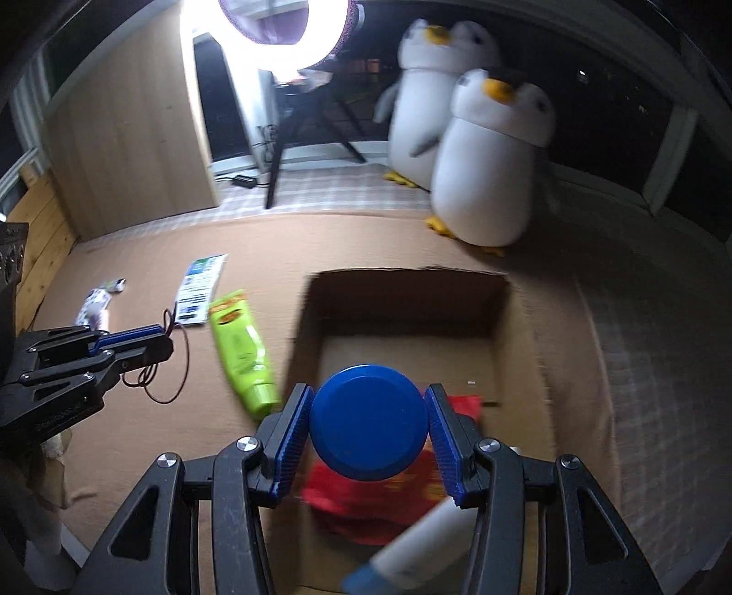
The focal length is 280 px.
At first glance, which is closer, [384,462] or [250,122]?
[384,462]

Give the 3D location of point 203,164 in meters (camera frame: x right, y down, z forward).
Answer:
(-0.271, -0.253, 0.360)

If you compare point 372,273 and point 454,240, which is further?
point 454,240

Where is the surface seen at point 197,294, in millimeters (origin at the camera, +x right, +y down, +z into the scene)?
(-207, -27, 299)

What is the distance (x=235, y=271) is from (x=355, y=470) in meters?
0.299

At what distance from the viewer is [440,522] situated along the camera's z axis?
0.431ft

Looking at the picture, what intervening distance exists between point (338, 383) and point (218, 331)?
0.687ft

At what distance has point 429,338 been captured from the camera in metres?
0.250

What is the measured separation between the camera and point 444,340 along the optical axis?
9.75 inches

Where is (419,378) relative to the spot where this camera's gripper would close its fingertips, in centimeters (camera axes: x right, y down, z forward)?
(4.3, 1.5, 10.1)

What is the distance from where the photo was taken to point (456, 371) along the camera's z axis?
0.231 meters

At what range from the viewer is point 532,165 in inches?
8.23

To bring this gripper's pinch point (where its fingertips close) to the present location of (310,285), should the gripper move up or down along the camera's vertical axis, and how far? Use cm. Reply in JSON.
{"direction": "up", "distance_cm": 6.1}

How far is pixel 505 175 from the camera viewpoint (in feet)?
0.725

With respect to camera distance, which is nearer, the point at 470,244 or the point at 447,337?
the point at 447,337

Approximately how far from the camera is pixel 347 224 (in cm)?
35.3

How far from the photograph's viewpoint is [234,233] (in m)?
0.367

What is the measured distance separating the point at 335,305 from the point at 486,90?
24.4 cm

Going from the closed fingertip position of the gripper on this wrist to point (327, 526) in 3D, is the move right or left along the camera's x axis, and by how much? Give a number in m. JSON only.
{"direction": "left", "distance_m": 0.027}

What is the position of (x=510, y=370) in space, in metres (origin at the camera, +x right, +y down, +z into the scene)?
(0.115, 0.043, 0.203)

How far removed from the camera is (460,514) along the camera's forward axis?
0.132 m

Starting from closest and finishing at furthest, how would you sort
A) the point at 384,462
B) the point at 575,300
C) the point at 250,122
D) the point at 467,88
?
the point at 384,462
the point at 467,88
the point at 575,300
the point at 250,122

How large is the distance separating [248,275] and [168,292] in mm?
131

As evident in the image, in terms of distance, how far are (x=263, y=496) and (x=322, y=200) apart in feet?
1.321

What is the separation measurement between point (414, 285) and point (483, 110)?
0.178 m

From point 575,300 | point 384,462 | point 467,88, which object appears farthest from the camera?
point 575,300

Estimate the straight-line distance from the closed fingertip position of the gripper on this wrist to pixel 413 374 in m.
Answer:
0.111
